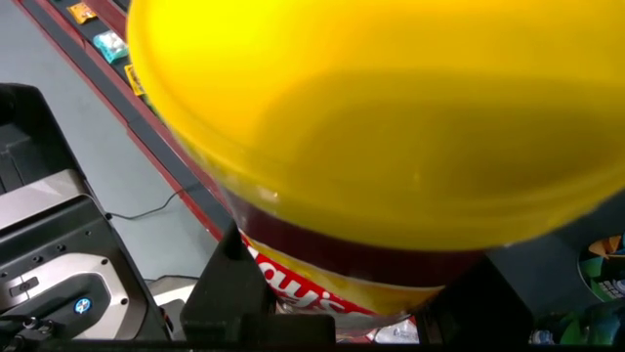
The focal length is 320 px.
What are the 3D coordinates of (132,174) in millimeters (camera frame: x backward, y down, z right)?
(-1314, -18, -733)

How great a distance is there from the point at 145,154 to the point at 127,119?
0.608ft

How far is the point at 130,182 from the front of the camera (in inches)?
51.19

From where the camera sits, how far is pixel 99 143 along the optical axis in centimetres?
137.4

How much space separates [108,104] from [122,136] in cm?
18.0

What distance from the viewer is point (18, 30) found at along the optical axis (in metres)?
1.65

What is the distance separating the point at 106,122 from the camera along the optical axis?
4.649 ft

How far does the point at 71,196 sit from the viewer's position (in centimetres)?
43.0

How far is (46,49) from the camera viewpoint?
5.248 feet

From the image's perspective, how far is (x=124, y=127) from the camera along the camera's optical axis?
140.5 centimetres

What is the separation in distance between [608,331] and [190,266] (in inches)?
46.63

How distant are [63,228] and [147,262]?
85.1 cm

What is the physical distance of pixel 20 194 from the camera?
1.376 ft

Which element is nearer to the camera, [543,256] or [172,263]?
[543,256]

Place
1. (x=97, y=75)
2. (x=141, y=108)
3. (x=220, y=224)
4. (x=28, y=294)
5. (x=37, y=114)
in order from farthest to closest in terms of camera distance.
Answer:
1. (x=97, y=75)
2. (x=220, y=224)
3. (x=141, y=108)
4. (x=37, y=114)
5. (x=28, y=294)

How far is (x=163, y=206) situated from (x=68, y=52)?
980 millimetres

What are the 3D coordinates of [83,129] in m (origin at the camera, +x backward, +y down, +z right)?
(-1.401, -0.217, -0.998)

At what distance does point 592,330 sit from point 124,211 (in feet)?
4.55

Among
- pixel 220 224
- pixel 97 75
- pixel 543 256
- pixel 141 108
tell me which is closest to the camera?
pixel 543 256

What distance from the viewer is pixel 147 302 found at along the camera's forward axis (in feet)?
1.28

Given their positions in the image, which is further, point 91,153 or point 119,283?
point 91,153

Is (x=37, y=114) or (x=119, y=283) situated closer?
(x=119, y=283)

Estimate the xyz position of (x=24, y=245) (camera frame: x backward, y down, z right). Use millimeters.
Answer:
(-406, 84, -362)
